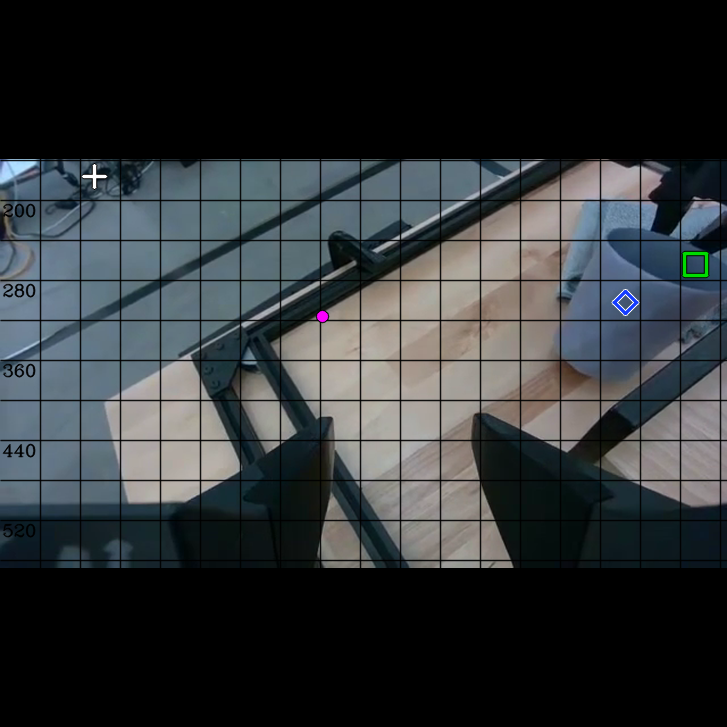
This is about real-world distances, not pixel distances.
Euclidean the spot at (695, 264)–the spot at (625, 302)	2.5 in
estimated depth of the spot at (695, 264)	10.1 in
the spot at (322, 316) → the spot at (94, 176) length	107.8 in
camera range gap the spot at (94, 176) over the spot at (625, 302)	79.9 in
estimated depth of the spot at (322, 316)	16.3 in
